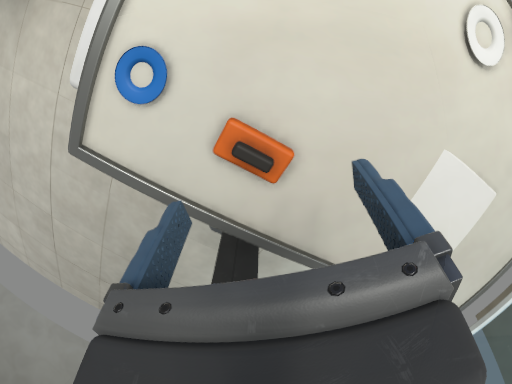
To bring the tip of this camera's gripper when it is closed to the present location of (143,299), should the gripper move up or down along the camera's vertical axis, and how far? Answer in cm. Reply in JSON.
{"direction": "down", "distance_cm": 3.5}

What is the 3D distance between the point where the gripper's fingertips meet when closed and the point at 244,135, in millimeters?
138

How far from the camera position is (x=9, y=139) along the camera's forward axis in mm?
1116

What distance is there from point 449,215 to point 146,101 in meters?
0.50

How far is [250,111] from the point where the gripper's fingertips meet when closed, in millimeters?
151

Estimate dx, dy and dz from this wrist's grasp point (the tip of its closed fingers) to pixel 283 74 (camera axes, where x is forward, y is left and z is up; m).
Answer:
(0.095, -0.024, 0.130)

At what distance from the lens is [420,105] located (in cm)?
25.3

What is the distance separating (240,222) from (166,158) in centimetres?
13.8

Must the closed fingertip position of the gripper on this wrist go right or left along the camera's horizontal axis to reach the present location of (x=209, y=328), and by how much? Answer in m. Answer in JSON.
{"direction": "left", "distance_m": 0.019}

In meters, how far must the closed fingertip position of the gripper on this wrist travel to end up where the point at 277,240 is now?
0.23

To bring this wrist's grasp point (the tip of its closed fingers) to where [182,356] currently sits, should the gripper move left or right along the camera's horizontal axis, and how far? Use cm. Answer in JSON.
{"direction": "left", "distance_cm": 2.5}

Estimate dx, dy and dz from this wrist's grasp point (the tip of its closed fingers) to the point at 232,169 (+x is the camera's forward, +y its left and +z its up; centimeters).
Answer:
(15.8, 3.6, 3.0)

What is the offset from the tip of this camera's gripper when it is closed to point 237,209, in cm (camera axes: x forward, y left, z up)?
(19.0, 3.2, -2.3)

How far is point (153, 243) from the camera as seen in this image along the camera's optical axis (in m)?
0.12

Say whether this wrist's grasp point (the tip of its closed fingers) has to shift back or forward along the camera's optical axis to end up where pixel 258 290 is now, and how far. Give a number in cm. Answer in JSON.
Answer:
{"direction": "back", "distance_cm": 9.0}

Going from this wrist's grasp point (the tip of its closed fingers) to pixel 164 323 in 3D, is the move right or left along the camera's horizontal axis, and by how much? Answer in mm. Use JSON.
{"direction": "left", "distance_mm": 33}

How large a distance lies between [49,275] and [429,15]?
126.46 inches

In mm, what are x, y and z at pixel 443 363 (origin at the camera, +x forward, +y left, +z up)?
(30, -37, -34)

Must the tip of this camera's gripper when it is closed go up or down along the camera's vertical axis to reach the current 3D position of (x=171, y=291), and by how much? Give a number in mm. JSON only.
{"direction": "down", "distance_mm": 31}

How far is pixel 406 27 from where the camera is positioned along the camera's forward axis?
0.672 ft
